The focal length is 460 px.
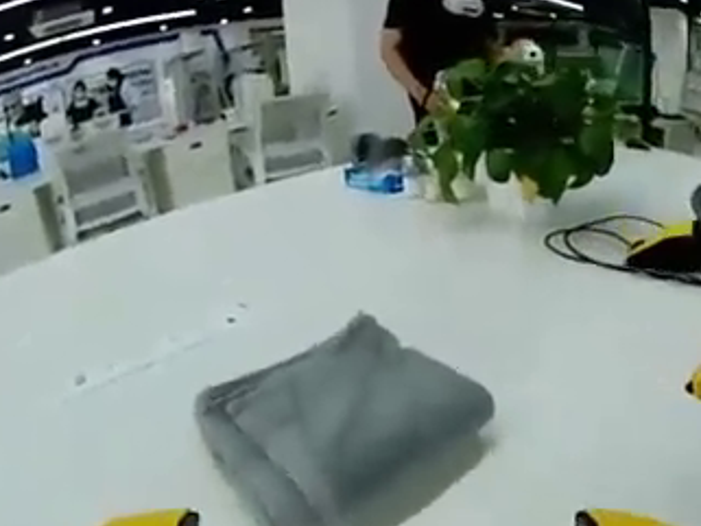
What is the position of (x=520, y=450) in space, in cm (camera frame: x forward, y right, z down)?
(32.0, 13.0, 14.4)

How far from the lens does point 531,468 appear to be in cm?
30.1

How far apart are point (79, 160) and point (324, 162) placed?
5.071 feet

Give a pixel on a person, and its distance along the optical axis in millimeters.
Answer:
[444, 5], 1483 millimeters

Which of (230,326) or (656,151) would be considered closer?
(230,326)

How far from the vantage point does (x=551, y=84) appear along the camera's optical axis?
643mm

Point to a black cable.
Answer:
[608,238]

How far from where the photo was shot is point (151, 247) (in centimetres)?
83.3

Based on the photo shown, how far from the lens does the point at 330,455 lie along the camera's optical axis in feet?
0.931

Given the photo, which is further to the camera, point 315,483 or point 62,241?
point 62,241

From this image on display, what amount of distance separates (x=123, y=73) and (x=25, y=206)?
4.276m

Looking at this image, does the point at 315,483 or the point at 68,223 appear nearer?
the point at 315,483

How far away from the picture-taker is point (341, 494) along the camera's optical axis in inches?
10.40

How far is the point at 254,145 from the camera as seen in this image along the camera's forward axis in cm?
275.9

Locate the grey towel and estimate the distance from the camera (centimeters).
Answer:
(343, 424), 31.1 centimeters

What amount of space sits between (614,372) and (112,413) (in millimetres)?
499

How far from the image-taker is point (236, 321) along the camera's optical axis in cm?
54.8

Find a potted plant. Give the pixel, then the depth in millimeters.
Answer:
[525,121], 673 millimeters

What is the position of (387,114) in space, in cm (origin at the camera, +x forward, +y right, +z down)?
(322.0, 24.6, -107.2)

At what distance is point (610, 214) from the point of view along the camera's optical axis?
31.03 inches

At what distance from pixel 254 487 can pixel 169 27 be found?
684.6cm
